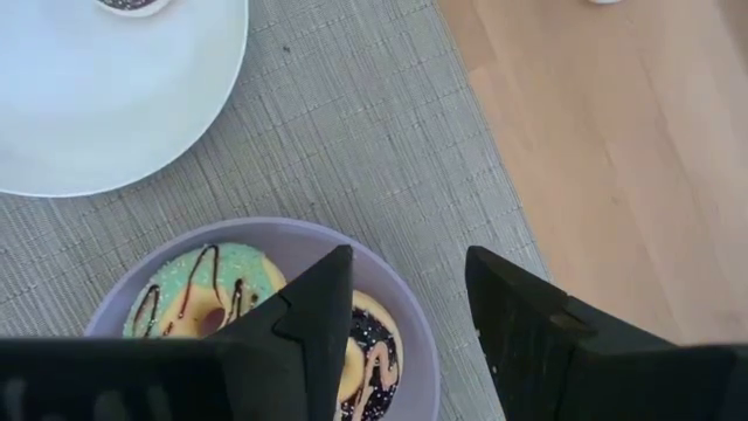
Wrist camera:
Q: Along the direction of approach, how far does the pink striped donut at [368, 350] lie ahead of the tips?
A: The pink striped donut at [368, 350] lies ahead of the gripper tips, along the gripper axis, by 66 mm.
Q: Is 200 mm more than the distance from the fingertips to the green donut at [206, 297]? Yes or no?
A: yes
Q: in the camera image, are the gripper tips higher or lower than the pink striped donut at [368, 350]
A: The gripper tips are higher in the camera image.
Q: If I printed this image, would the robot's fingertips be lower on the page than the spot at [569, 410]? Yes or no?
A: No.
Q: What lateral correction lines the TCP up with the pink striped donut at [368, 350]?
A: Compared with the fingertips, the pink striped donut at [368, 350] sits off to the side by 15 mm left.
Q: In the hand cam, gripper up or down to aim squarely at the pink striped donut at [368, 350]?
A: In my own camera frame, to point at the pink striped donut at [368, 350] I have to go down.
